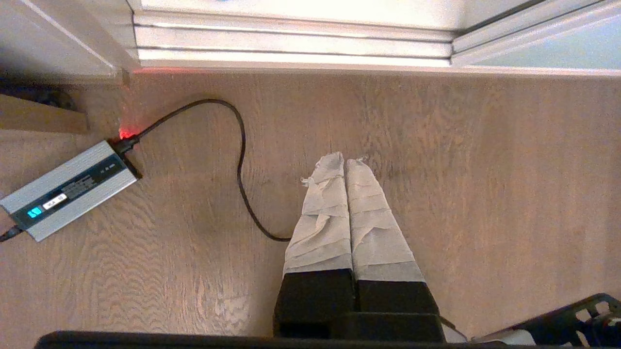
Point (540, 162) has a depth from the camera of 1069 millimetres.
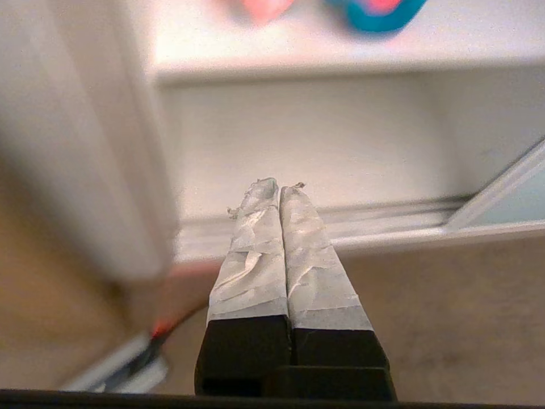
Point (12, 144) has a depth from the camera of 391 millimetres.
